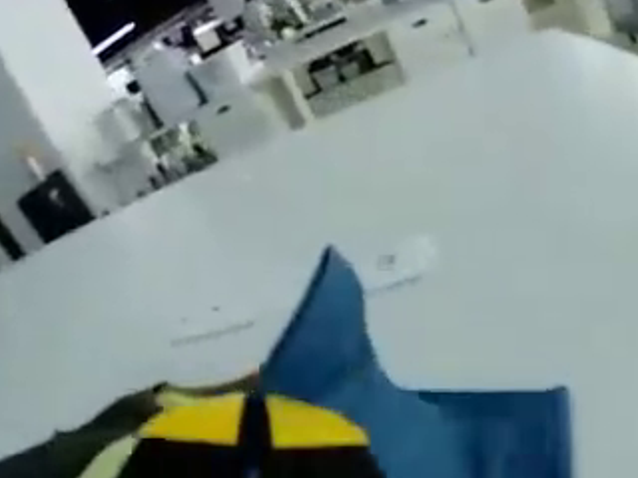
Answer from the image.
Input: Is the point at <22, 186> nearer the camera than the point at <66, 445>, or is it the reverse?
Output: The point at <66, 445>
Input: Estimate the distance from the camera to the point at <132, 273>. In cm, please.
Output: ~67.2 cm
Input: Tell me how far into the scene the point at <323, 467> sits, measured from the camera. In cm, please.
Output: ~8.5 cm
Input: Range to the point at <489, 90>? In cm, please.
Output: ~64.9 cm
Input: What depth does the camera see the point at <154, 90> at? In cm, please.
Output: ~224.0 cm
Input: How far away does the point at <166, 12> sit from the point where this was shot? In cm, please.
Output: ~582.8 cm
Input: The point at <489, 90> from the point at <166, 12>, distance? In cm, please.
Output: ~680.1 cm
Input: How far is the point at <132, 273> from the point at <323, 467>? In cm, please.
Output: ~66.9 cm
